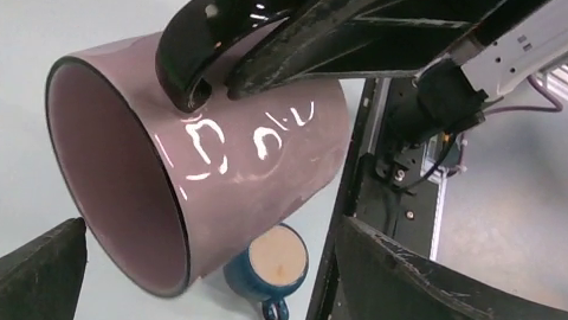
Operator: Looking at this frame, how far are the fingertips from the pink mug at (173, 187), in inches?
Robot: approximately 1 inch
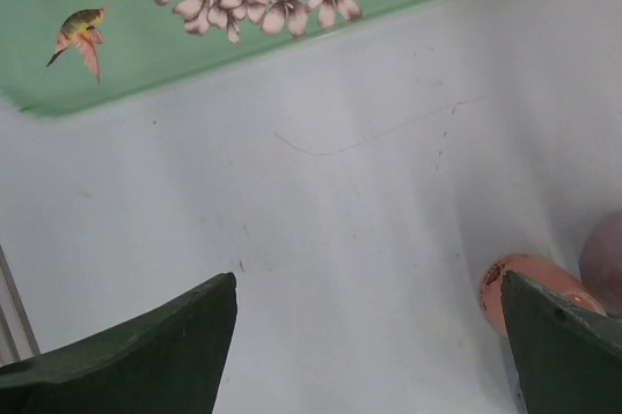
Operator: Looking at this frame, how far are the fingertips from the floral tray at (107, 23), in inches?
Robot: approximately 13 inches
